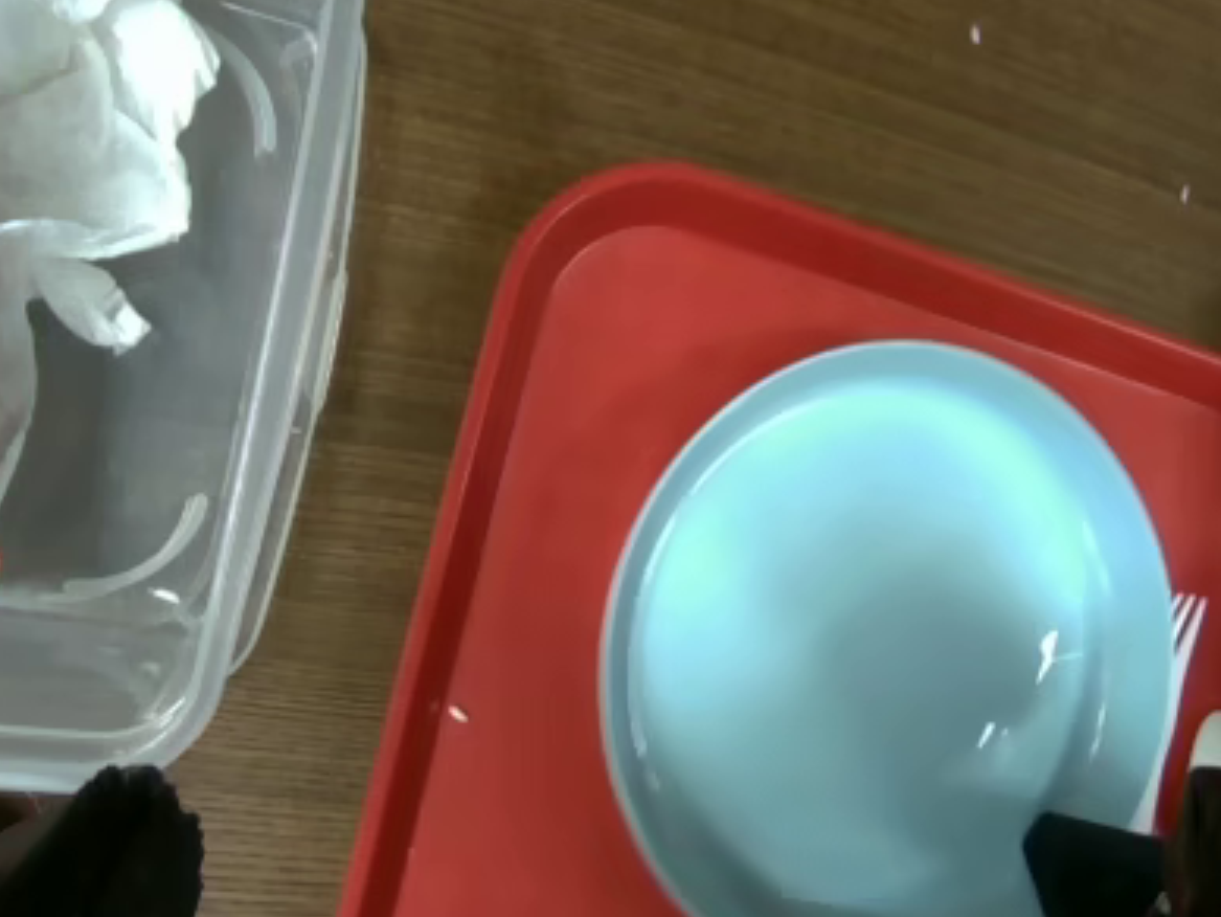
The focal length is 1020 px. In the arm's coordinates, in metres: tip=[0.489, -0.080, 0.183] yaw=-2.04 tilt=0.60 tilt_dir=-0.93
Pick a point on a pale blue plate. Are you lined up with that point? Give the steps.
Pale blue plate: pixel (886, 683)
Going straight down, the gripper lands at: (475, 633)
Offset right in the image ≈ 0.122 m
Offset up in the image ≈ -0.017 m
Image right, in the arm's axes = (cos(yaw), sin(yaw)) = (cos(-2.04), sin(-2.04)) = (-0.452, -0.892)
Image up, in the arm's axes = (-sin(yaw), cos(yaw)) = (0.892, -0.452)
Move = offset right × image right + offset up × image up = 0.122 × (-0.452, -0.892) + (-0.017) × (0.892, -0.452) = (-0.070, -0.101) m
Target = tip + move = (0.489, -0.080) + (-0.070, -0.101) = (0.419, -0.181) m
Length of the move = √((-0.070)² + (-0.101)²) = 0.123 m
Lined up (within 0.02 m)? 0.123 ≥ 0.02, so no
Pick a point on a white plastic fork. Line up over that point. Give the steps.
White plastic fork: pixel (1188, 604)
Going straight down, the gripper lands at: (475, 633)
Offset right in the image ≈ 0.237 m
Offset up in the image ≈ 0.005 m
Image right, in the arm's axes = (cos(yaw), sin(yaw)) = (cos(-2.04), sin(-2.04)) = (-0.452, -0.892)
Image up, in the arm's axes = (-sin(yaw), cos(yaw)) = (0.892, -0.452)
Move = offset right × image right + offset up × image up = 0.237 × (-0.452, -0.892) + 0.005 × (0.892, -0.452) = (-0.103, -0.214) m
Target = tip + move = (0.489, -0.080) + (-0.103, -0.214) = (0.386, -0.294) m
Length of the move = √((-0.103)² + (-0.214)²) = 0.237 m
Lined up before moving (within 0.02 m)? 0.237 ≥ 0.02, so no
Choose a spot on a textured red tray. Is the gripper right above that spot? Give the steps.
Textured red tray: pixel (685, 284)
Going straight down, the gripper lands at: (475, 633)
Offset right in the image ≈ 0.058 m
Offset up in the image ≈ 0.100 m
Image right, in the arm's axes = (cos(yaw), sin(yaw)) = (cos(-2.04), sin(-2.04)) = (-0.452, -0.892)
Image up, in the arm's axes = (-sin(yaw), cos(yaw)) = (0.892, -0.452)
Move = offset right × image right + offset up × image up = 0.058 × (-0.452, -0.892) + 0.100 × (0.892, -0.452) = (0.063, -0.097) m
Target = tip + move = (0.489, -0.080) + (0.063, -0.097) = (0.552, -0.177) m
Length of the move = √(0.063² + (-0.097)²) = 0.116 m
Lined up (within 0.02 m)? 0.116 ≥ 0.02, so no
